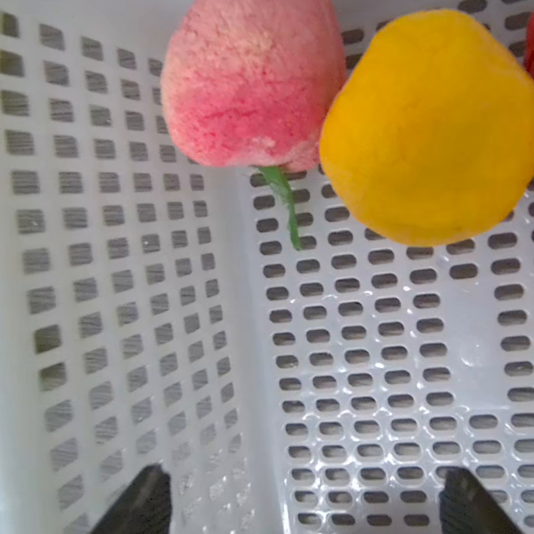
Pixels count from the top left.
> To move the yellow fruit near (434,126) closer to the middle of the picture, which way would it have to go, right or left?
Left.
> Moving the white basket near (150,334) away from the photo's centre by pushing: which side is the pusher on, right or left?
Right.
